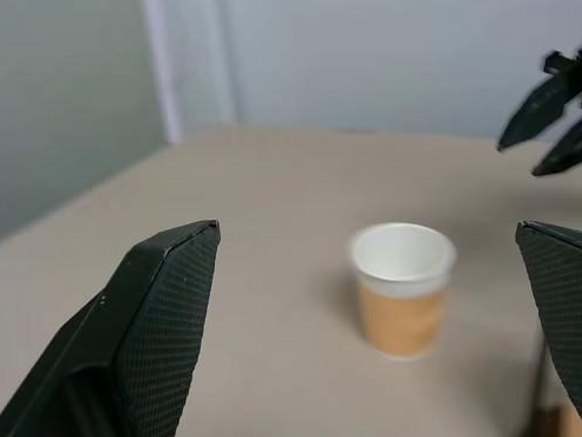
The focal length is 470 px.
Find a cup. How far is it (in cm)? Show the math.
Pixel: (404, 262)
Endpoints: (380, 349), (409, 224)
Size in pixels = sqrt((409 - 380)^2 + (349 - 224)^2) = 128 px
Real size: about 9.7 cm
Depth = focal length * real size / size in pixels = 470 * 9.7 / 128 = 35.6 cm
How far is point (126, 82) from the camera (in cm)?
86.4
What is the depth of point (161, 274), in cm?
7.2
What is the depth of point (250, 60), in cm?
96.6
